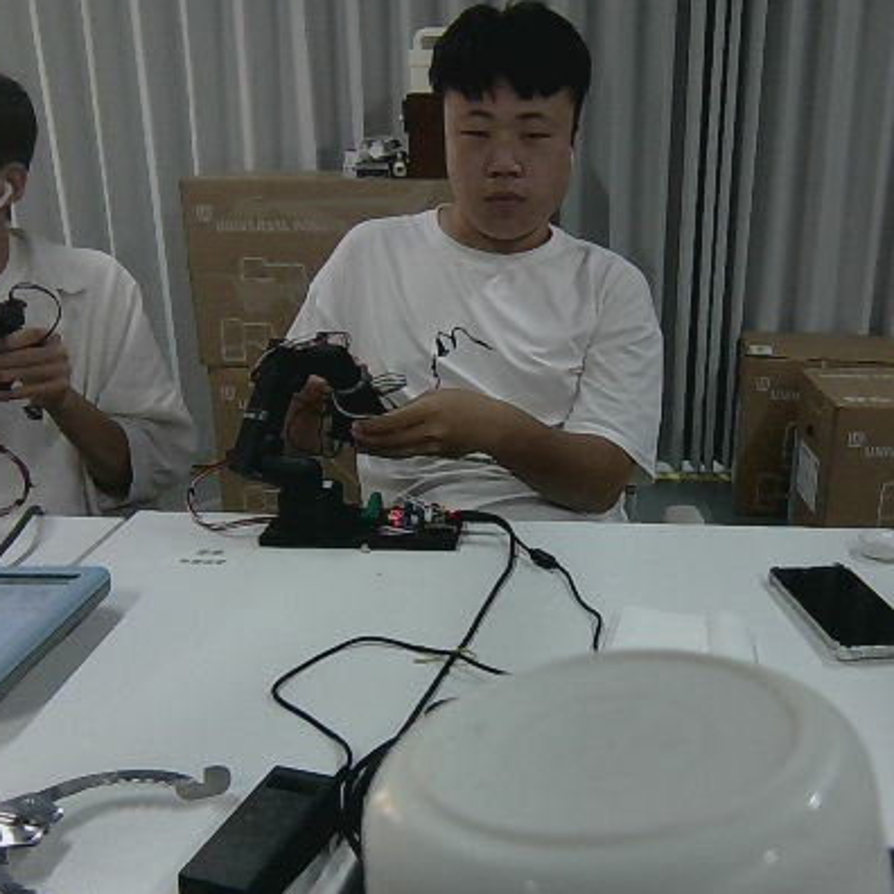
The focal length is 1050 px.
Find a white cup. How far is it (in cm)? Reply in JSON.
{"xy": [628, 863], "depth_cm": 10.0}
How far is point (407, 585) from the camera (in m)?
0.97
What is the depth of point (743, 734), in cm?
11.9
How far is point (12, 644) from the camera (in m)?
0.78
